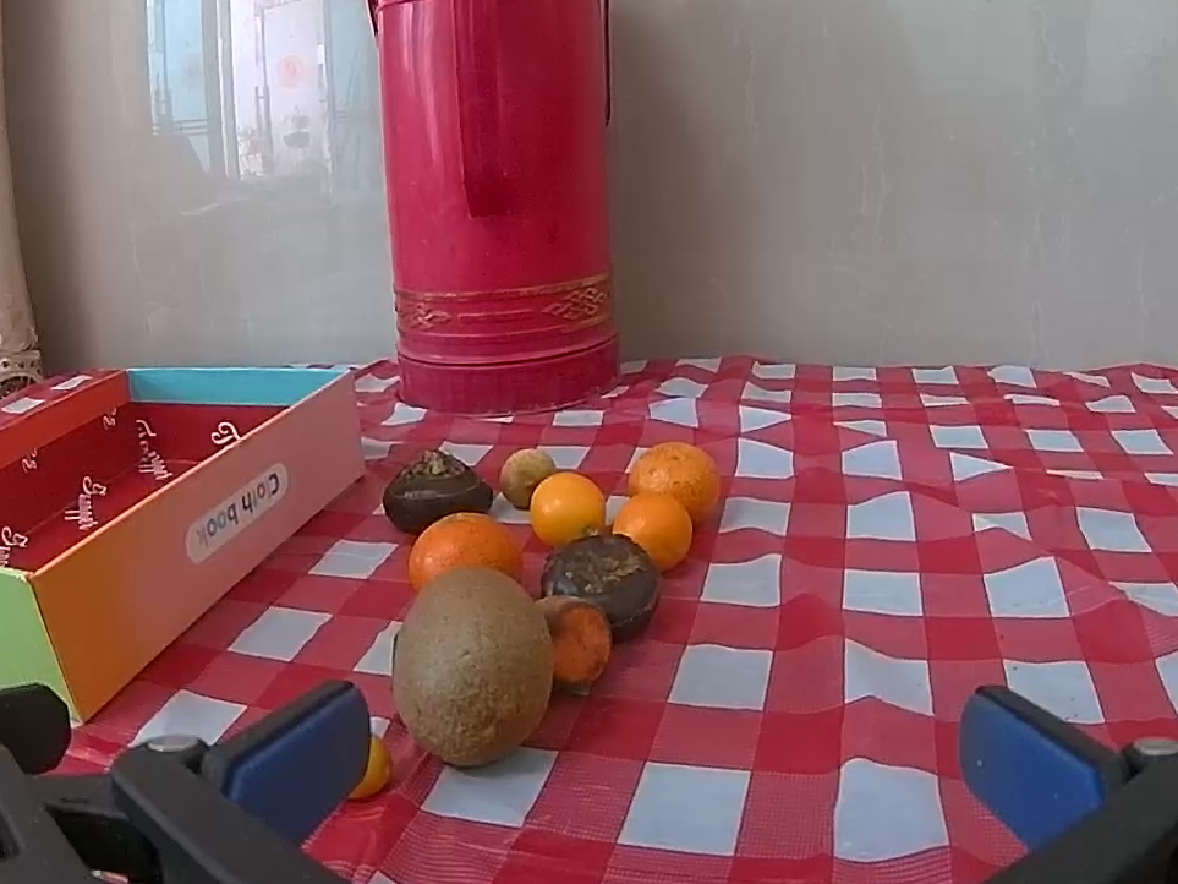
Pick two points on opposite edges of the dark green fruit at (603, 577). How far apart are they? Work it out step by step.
Actual span ≈ 4.0 cm
Edge pixels: (558, 550), (653, 608)
Apparent span = √((653 - 558)² + (608 - 550)²) = 111 px
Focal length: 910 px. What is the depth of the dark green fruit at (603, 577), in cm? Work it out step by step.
Distance = focal length × actual span / apparent span = 910 × 4.0 / 111 = 32.8 cm
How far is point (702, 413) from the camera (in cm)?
52.5
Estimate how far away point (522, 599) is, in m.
0.255
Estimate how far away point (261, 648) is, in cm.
30.9
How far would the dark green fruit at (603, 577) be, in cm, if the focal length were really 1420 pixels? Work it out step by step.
Distance = focal length × actual span / apparent span = 1420 × 4.0 / 111 = 51.2 cm
